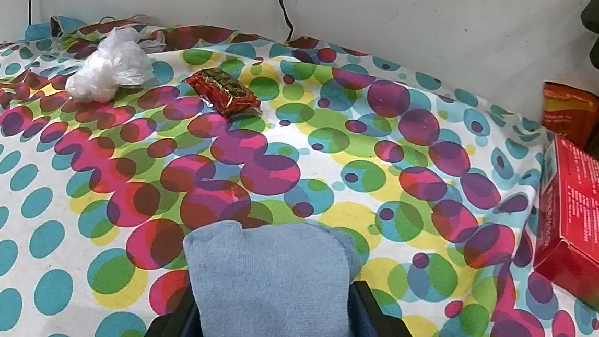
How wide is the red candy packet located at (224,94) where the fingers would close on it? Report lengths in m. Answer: 0.025 metres
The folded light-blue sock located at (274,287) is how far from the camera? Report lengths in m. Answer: 0.097 metres
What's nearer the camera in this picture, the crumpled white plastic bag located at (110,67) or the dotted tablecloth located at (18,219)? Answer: the dotted tablecloth
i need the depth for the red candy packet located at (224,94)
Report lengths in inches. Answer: 7.4 inches
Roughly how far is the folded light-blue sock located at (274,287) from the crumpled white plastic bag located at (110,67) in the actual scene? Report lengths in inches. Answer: 8.0 inches
